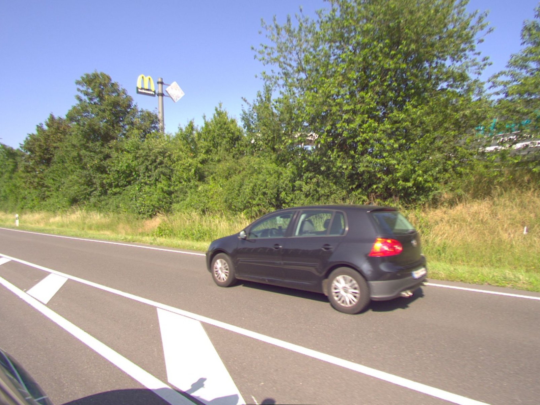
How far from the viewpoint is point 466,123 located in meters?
11.8

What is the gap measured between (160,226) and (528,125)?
50.4ft

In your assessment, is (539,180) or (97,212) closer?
(539,180)

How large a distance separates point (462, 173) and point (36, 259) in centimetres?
1420

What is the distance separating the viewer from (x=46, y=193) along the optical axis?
3530 cm

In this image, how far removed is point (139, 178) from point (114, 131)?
7765 millimetres

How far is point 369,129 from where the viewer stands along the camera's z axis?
11.5 m

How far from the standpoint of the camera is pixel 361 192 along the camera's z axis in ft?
42.1

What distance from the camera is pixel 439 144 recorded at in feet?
36.0

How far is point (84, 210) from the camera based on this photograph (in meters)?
29.1

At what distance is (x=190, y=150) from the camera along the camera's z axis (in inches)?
788

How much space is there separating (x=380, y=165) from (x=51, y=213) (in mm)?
34546

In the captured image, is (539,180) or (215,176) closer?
(539,180)

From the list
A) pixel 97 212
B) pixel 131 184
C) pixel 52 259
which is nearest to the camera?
pixel 52 259

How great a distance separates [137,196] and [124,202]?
1.04 m

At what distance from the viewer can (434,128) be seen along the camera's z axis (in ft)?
37.4

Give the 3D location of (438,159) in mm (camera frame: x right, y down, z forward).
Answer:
(5470, -1369, 10737)

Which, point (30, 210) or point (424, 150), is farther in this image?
point (30, 210)

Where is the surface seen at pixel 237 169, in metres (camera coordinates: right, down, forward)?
(-1.81, -1.80, 18.79)

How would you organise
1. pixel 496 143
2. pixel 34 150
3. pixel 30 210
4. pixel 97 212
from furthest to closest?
pixel 30 210 > pixel 34 150 > pixel 97 212 > pixel 496 143

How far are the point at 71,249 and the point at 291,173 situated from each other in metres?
8.78

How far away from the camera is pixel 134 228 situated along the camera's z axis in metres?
20.9

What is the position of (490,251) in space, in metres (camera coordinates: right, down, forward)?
(2.37, 0.51, 3.53)
